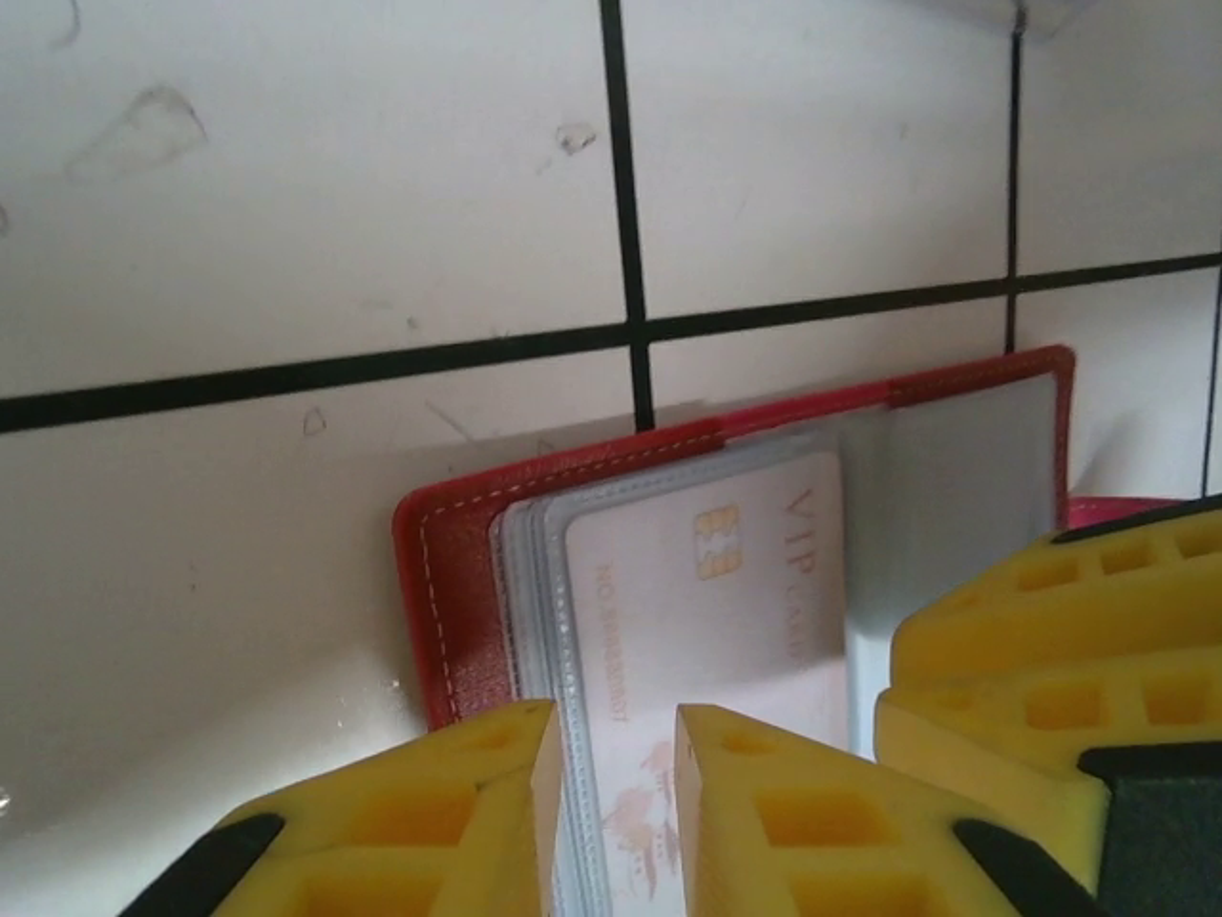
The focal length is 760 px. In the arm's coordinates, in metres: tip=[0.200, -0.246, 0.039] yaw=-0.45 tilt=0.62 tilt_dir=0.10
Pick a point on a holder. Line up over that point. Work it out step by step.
Holder: pixel (459, 593)
Spot straight below the gripper: (538, 672)
Offset right in the image ≈ -0.011 m
Offset up in the image ≈ 0.014 m
Image right, in the arm's axes = (cos(yaw), sin(yaw)) = (cos(-0.45), sin(-0.45)) = (0.900, -0.435)
Image up, in the arm's axes = (-sin(yaw), cos(yaw)) = (0.435, 0.900)
Move = offset right * image right + offset up * image up = -0.011 * (0.900, -0.435) + 0.014 * (0.435, 0.900) = (-0.004, 0.017) m
New position = tip + move = (0.200, -0.246) + (-0.004, 0.017) = (0.196, -0.229) m
Distance to move = sqrt((-0.004)^2 + 0.017^2) = 0.017 m
Lined up before moving (within 0.02 m)? 0.017 < 0.02, so yes
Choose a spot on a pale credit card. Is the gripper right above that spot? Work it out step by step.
Pale credit card: pixel (707, 612)
Spot straight below the gripper: (538, 672)
Offset right in the image ≈ 0.030 m
Offset up in the image ≈ 0.005 m
Image right, in the arm's axes = (cos(yaw), sin(yaw)) = (cos(-0.45), sin(-0.45)) = (0.900, -0.435)
Image up, in the arm's axes = (-sin(yaw), cos(yaw)) = (0.435, 0.900)
Move = offset right * image right + offset up * image up = 0.030 * (0.900, -0.435) + 0.005 * (0.435, 0.900) = (0.029, -0.009) m
New position = tip + move = (0.200, -0.246) + (0.029, -0.009) = (0.229, -0.255) m
Distance to move = sqrt(0.029^2 + (-0.009)^2) = 0.030 m
Lined up (within 0.02 m)? 0.030 >= 0.02, so no
